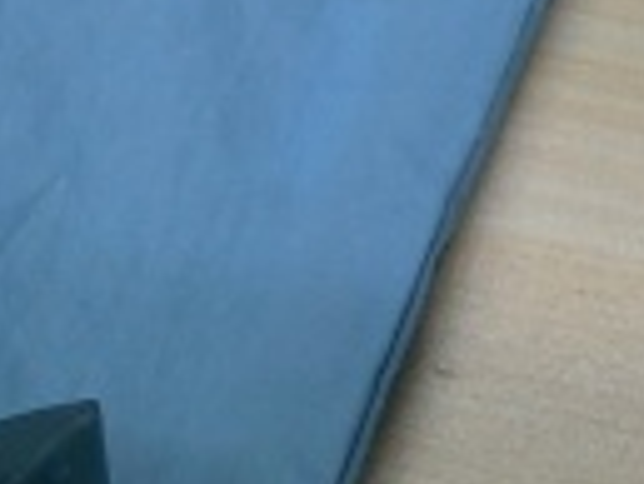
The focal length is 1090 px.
Find the distance between the hem at 426,276 and the spot at 52,242.
1: 1.6 in 2: 3.2 in
1
Say the depth of the hem at 426,276.
1: 11.9 in 2: 7.4 in 3: 4.6 in 4: 2.9 in
3
Distance of the spot at 516,436 from the lens?
1: 2.2 in 2: 4.3 in
2
Tell me the distance between the spot at 516,12 and the spot at 606,27.
0.4 in
If I drew a straight line from the spot at 122,227 to the spot at 516,436, how long would it be?
1: 0.2 in 2: 2.0 in 3: 0.4 in 4: 0.9 in
2
